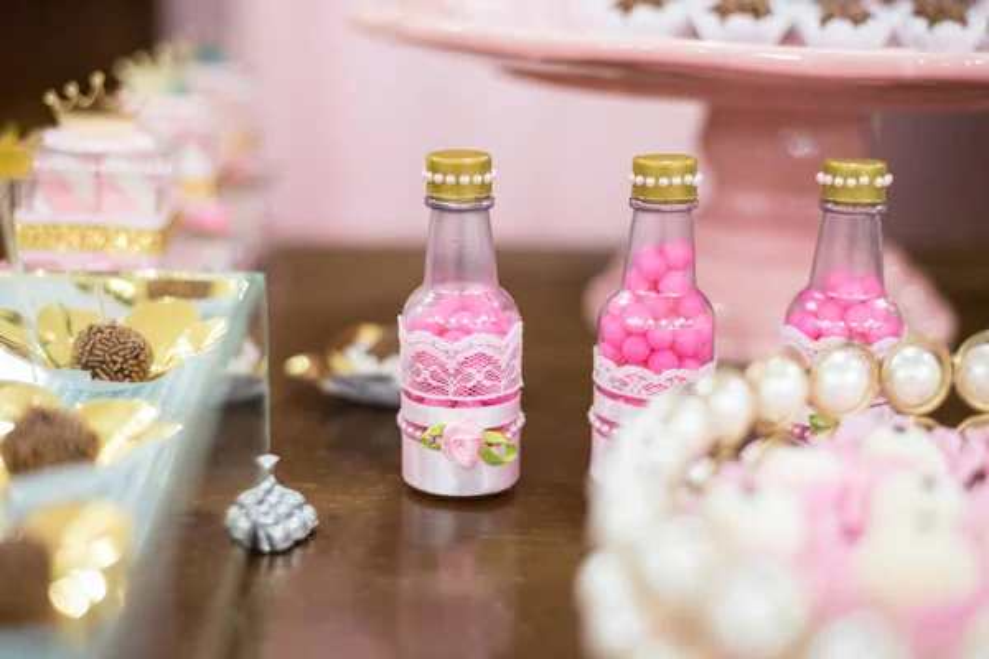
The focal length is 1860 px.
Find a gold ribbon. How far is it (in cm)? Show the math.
Position in the image: (93, 238)
Endpoints: (17, 238), (170, 238)
Size in pixels = 170 - 17 = 153 px
Physical size ~ 5.5 cm
Depth = focal length * physical size / size in pixels = 1860 * 5.5 / 153 = 66.9 cm
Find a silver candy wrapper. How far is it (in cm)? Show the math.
Position in the image: (271, 514)
Endpoints: (231, 506), (317, 524)
Size in pixels = sqrt((317 - 231)**2 + (524 - 506)**2) = 88 px
Physical size ~ 2.7 cm
Depth = focal length * physical size / size in pixels = 1860 * 2.7 / 88 = 57.1 cm
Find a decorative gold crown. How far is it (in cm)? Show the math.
Position in the image: (91, 109)
Endpoints: (45, 94), (132, 124)
Size in pixels = sqrt((132 - 45)**2 + (124 - 94)**2) = 92 px
Physical size ~ 3.4 cm
Depth = focal length * physical size / size in pixels = 1860 * 3.4 / 92 = 68.7 cm
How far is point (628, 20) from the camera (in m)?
0.702
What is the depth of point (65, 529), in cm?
48.0
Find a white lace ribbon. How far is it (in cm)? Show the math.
Position in the image: (460, 364)
Endpoints: (401, 361), (521, 366)
Size in pixels = sqrt((521 - 401)**2 + (366 - 361)**2) = 120 px
Physical size ~ 3.8 cm
Depth = focal length * physical size / size in pixels = 1860 * 3.8 / 120 = 58.9 cm
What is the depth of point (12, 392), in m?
0.547
